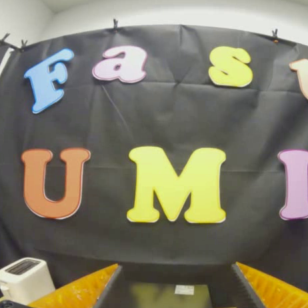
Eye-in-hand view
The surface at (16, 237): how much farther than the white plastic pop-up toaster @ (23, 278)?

9.8 inches

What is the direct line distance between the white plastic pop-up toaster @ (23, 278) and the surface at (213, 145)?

33.7 inches

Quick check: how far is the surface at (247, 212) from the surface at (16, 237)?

37.5 inches

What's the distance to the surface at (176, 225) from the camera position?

28.0 inches

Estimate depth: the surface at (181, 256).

26.5 inches

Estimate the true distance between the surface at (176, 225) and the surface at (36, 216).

22.3 inches

